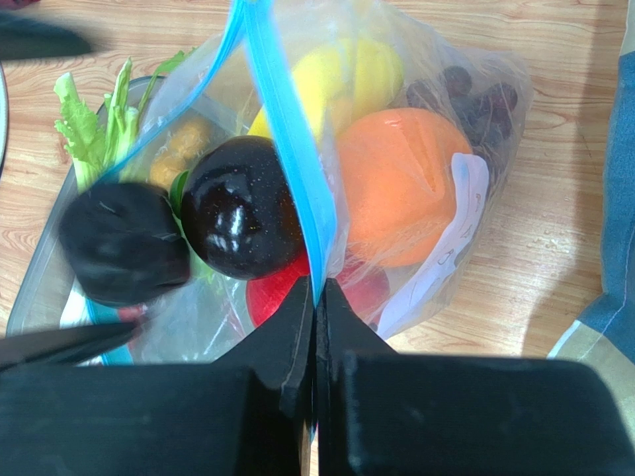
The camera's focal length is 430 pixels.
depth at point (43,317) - 19.5 inches.
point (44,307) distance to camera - 19.4 inches.
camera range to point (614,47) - 11.1 inches.
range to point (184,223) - 7.8 inches.
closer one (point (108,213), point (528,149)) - Point (108,213).
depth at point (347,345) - 3.4 inches.
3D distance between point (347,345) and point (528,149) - 10.9 inches.
